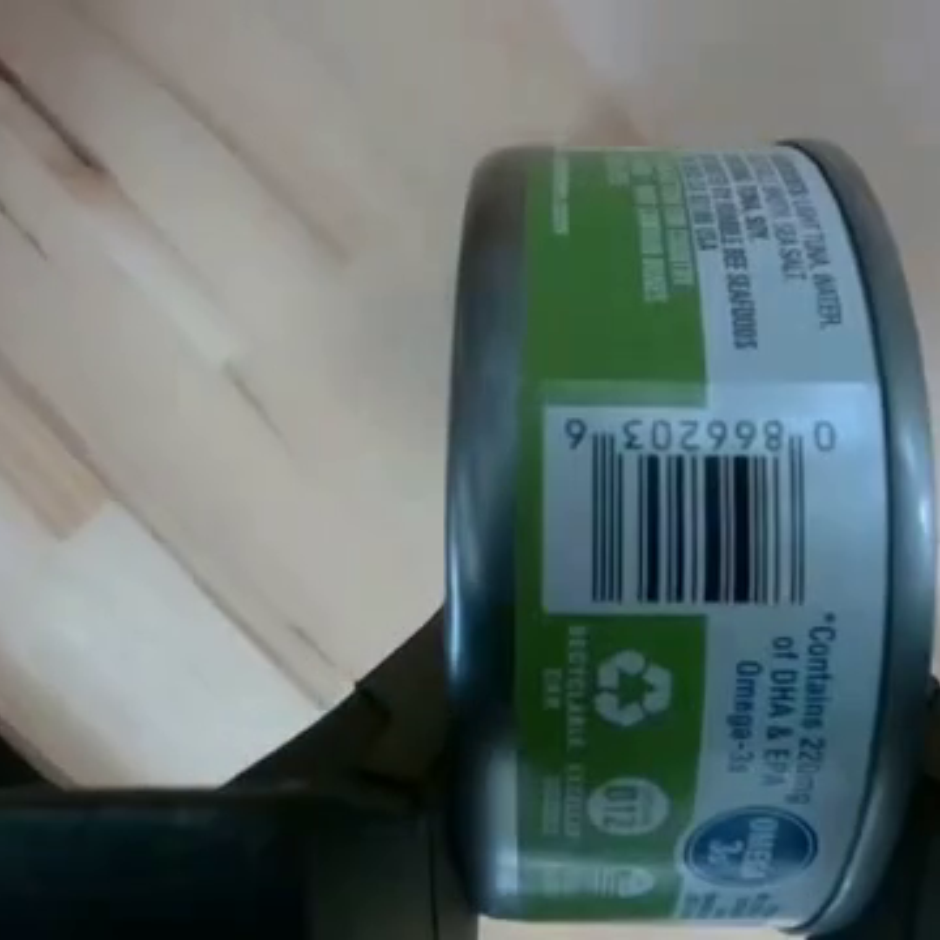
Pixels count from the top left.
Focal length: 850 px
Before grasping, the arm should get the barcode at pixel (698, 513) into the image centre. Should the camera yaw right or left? Right
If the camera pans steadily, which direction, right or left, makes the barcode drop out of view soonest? Left
